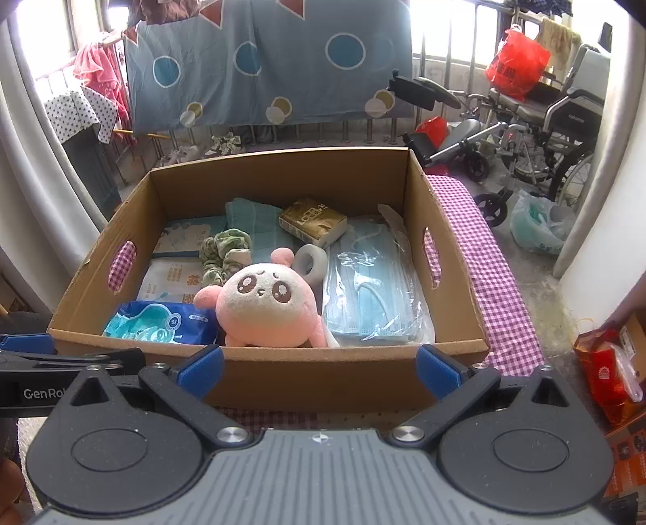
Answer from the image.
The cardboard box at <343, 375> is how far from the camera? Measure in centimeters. Depth: 18.5 centimeters.
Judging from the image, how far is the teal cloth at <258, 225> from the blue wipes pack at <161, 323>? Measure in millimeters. About 168 millimeters apart.
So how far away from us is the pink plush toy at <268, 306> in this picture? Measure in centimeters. Estimated at 24.9 centimeters.
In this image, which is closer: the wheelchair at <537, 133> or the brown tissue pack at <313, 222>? The nearer one is the brown tissue pack.
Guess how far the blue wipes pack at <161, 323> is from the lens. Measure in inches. Estimated at 11.0 inches.
